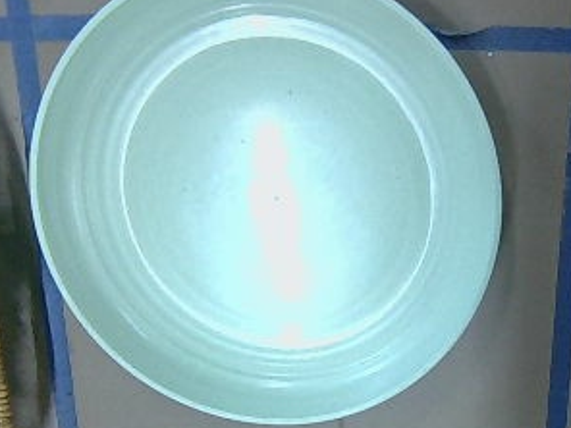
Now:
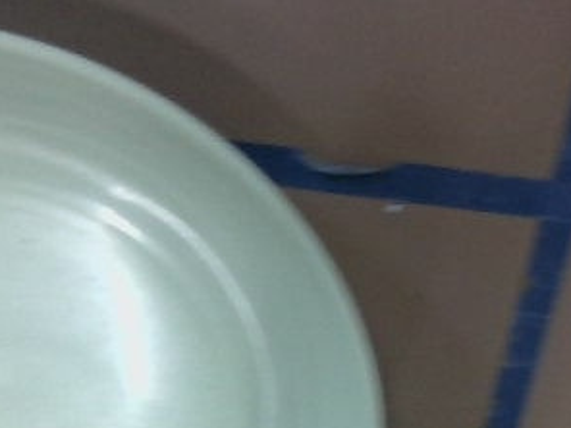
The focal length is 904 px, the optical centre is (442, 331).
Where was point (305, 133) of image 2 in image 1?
[438, 17]
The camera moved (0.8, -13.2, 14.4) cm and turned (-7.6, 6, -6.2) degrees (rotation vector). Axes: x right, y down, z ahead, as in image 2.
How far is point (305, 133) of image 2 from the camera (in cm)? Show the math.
In image 1: (438, 17)
Lens distortion: small
Without the rotation = (438, 17) rotated by (7.6, -6, 6.2) degrees = (383, -130)
Parallax in y = -130 - 133 = -263 px
Pixels from centre = -130 - 331 = -461 px
Depth = (focal length * move down - pixels from centre * move ahead) / parallax = (904 * (-13.2) - (-461) * 14.4) / (-263) = (-11932.8 - (-6638.4)) / (-263) = -5294.4 / (-263) = 20.1 cm
